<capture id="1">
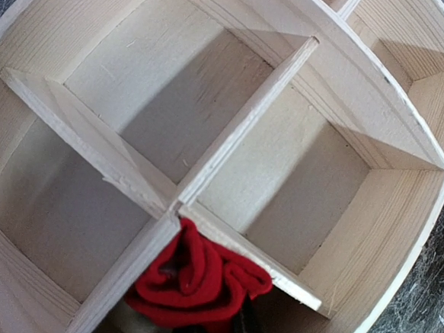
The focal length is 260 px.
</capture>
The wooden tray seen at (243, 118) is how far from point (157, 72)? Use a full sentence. The direct distance between point (157, 72) and the wooden tray seen at (243, 118) works out to 5.3 cm.
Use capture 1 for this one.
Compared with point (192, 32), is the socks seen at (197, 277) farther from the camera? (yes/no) no
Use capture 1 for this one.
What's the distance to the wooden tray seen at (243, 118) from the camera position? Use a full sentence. The image puts the wooden tray seen at (243, 118) at a depth of 7.6 cm.
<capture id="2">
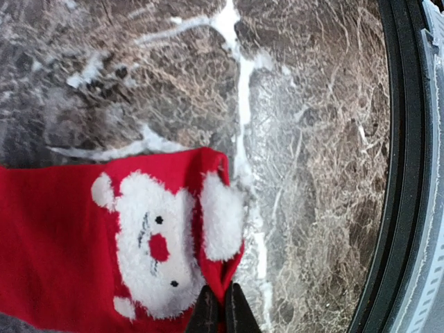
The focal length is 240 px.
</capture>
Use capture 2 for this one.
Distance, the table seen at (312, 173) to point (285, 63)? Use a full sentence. The table seen at (312, 173) and point (285, 63) are 5.6 cm apart.
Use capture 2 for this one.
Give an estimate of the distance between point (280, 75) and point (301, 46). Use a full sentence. From point (280, 75) to point (301, 46) it is 2.4 cm.
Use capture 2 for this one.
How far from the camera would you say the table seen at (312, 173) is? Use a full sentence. The range from the camera to the table seen at (312, 173) is 10.9 cm.
